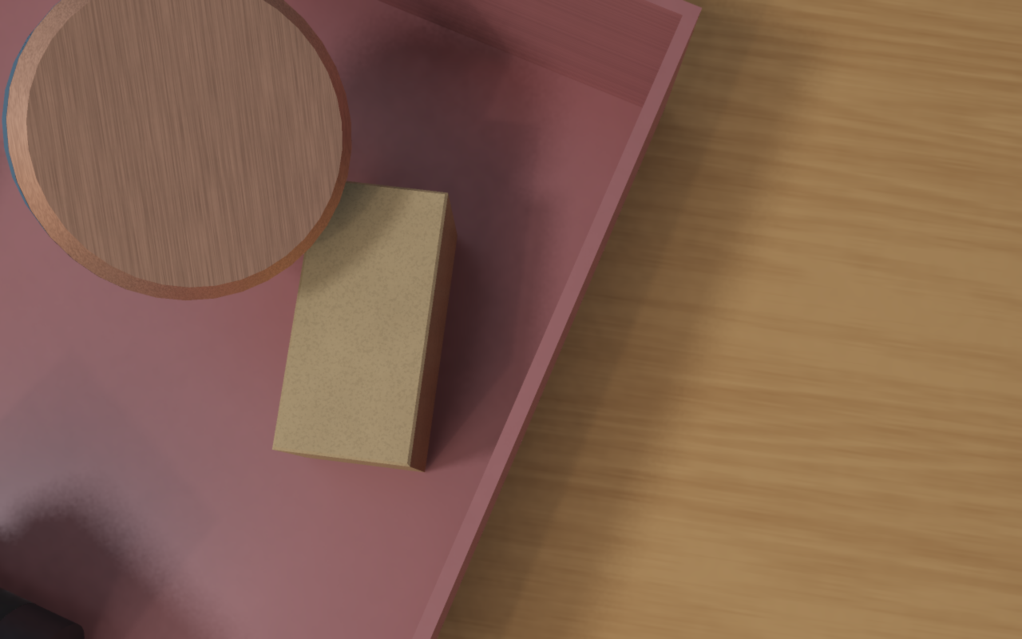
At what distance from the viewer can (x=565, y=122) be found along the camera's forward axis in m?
0.364

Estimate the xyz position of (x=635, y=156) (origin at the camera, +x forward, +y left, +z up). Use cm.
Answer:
(28.6, -3.4, 4.5)

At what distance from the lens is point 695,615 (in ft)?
1.105

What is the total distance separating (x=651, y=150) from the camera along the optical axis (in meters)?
0.365

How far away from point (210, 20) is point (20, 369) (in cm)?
15.7

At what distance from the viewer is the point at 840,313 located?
1.162 feet

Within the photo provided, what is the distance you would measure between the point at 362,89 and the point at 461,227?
0.061 metres

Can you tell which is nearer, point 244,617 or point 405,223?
point 405,223

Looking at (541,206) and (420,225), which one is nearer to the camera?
(420,225)

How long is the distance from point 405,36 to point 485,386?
128 millimetres

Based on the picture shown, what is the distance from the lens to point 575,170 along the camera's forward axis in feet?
1.183

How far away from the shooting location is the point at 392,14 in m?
0.371

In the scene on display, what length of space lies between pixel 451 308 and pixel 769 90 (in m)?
0.137

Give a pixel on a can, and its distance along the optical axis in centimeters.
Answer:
(178, 140), 26.0 centimeters

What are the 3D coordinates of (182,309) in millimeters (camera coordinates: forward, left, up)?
(353, 111, 3)

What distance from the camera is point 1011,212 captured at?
360 mm

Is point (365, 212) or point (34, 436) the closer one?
point (365, 212)

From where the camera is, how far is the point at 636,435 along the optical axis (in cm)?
34.7
